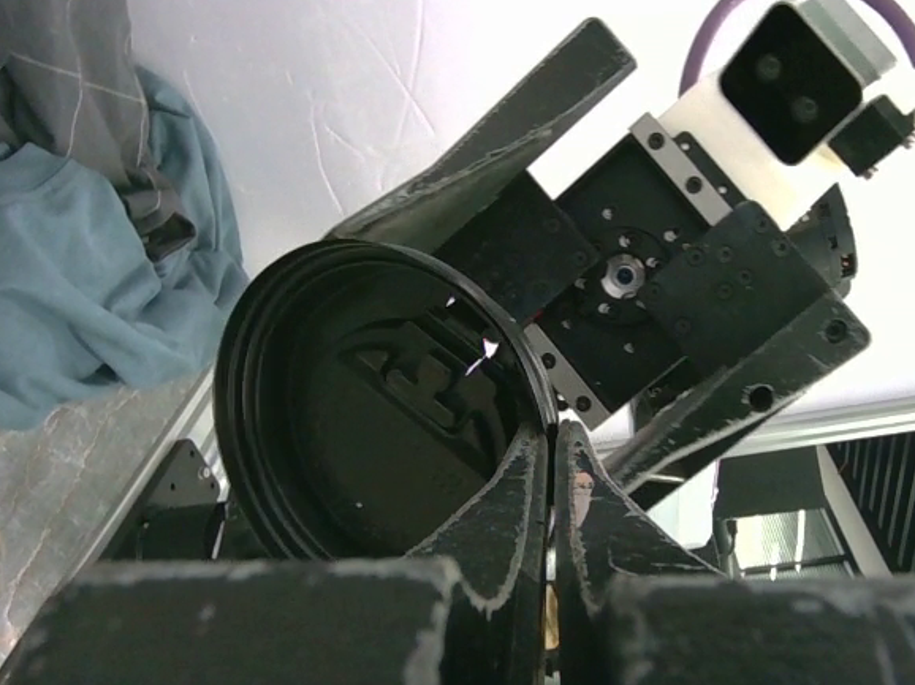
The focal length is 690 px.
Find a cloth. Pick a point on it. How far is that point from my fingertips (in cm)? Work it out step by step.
Where the fingertips would meet: pixel (551, 431), depth ≈ 14.9 cm
Cloth: pixel (29, 302), depth ≈ 40.2 cm
Ahead = object depth - fingertip depth = 40.2 - 14.9 = 25.3 cm
Right of the fingertips ≈ -31.3 cm
Down from the fingertips ≈ -4.4 cm
Distance = √(ahead² + right² + down²) = √(25.3² + (-31.3)² + (-4.4)²) = 40.5 cm
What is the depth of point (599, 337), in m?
0.26
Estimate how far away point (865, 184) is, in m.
0.71
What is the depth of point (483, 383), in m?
0.16
